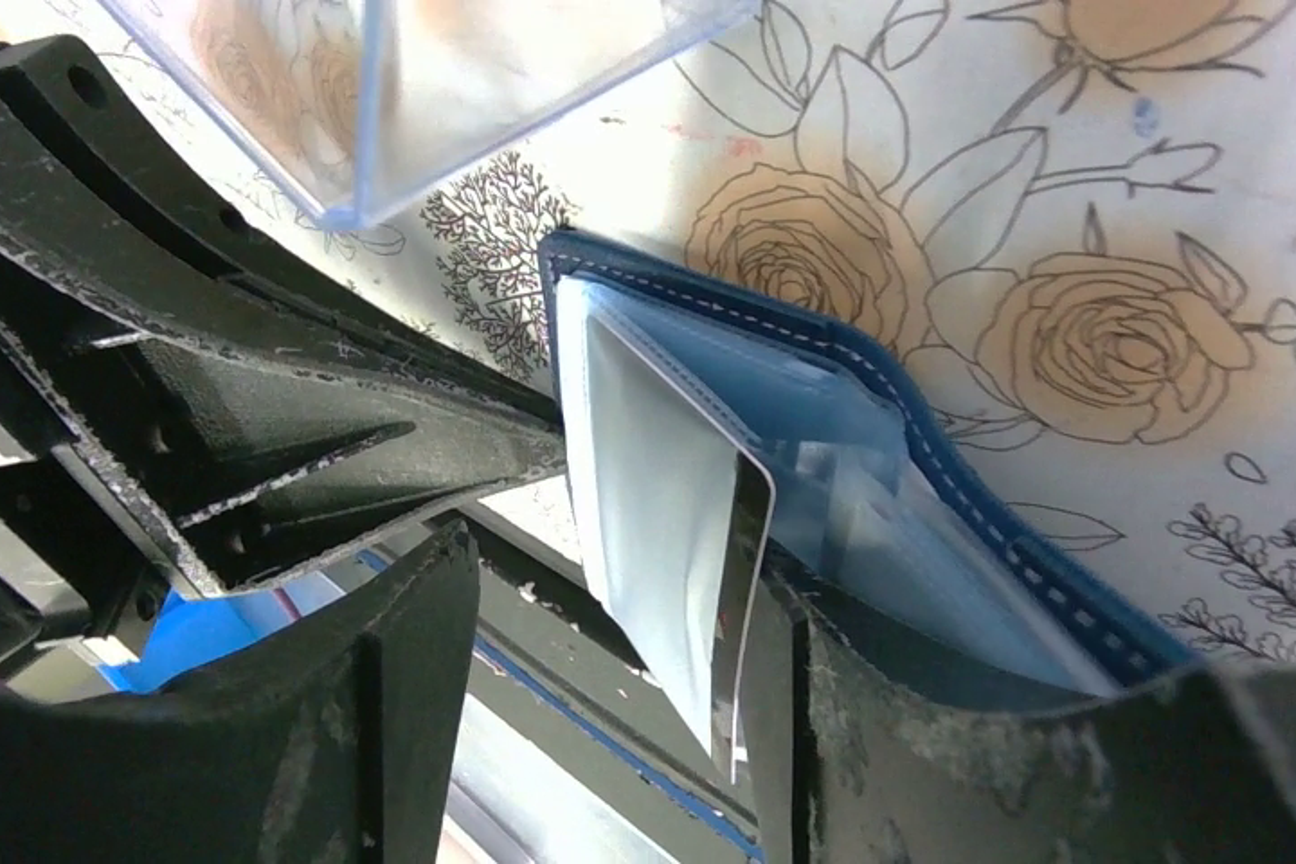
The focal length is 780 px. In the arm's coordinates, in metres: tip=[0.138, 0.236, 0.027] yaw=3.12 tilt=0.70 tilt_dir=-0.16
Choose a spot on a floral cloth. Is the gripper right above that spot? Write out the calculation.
Floral cloth: at (1037, 180)
Going straight down, the gripper lands at: (622, 514)
Error right in the image ≈ 0.045 m
Error up in the image ≈ 0.077 m
Image right, in the arm's axes = (cos(yaw), sin(yaw)) = (cos(3.12), sin(3.12)) = (-1.000, 0.022)
Image up, in the arm's axes = (-sin(yaw), cos(yaw)) = (-0.022, -1.000)
Move = error right × image right + error up × image up = 0.045 × (-1.000, 0.022) + 0.077 × (-0.022, -1.000) = (-0.047, -0.076) m
Target = tip + move = (0.138, 0.236) + (-0.047, -0.076) = (0.091, 0.160) m
Length of the move = √((-0.047)² + (-0.076)²) = 0.089 m
Lined up (within 0.02 m)? 0.089 ≥ 0.02, so no
